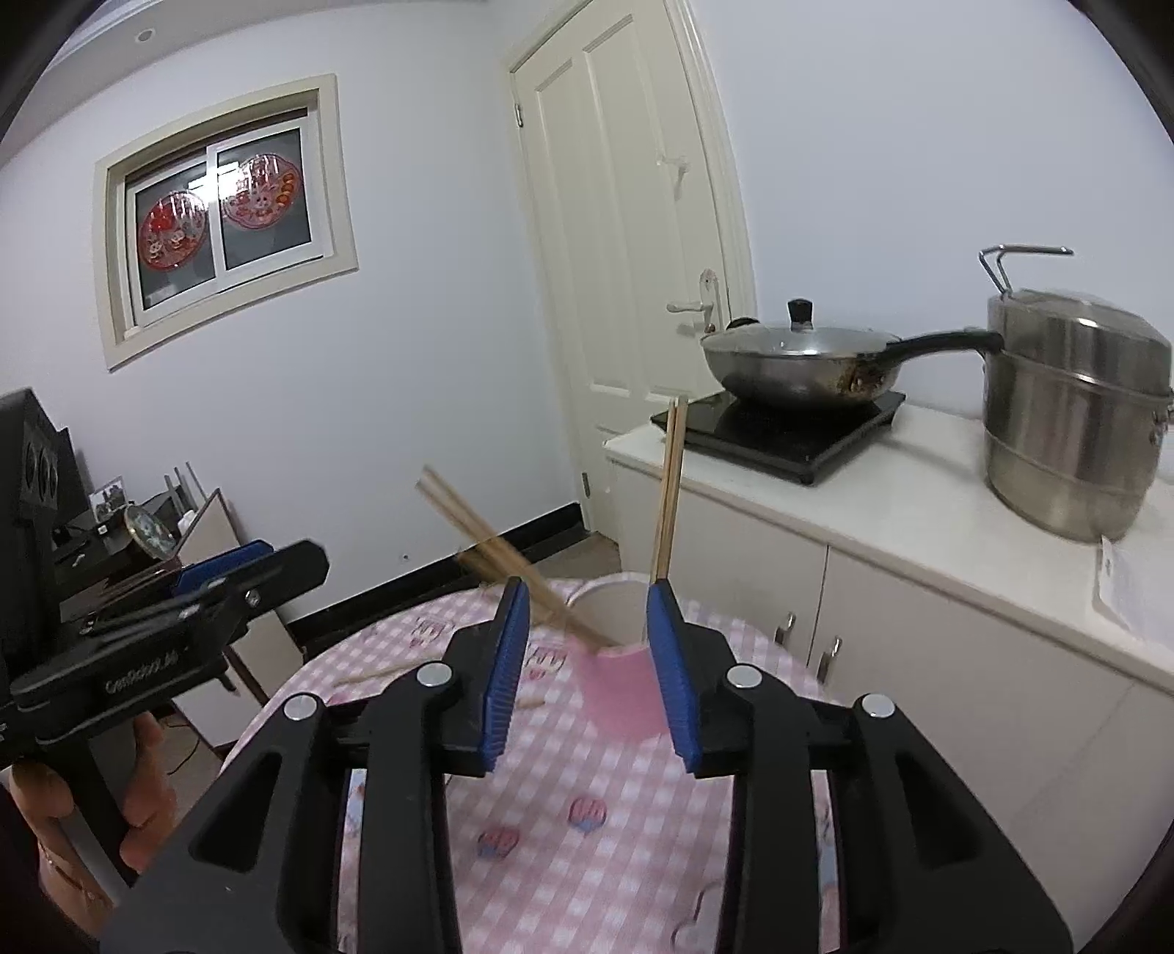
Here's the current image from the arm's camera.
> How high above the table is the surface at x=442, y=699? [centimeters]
24.8 centimeters
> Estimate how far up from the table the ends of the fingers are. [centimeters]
22.5 centimeters
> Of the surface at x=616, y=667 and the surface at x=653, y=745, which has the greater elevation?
The surface at x=616, y=667
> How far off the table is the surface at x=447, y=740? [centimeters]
24.7 centimeters
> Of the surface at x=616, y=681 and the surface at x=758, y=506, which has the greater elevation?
The surface at x=616, y=681
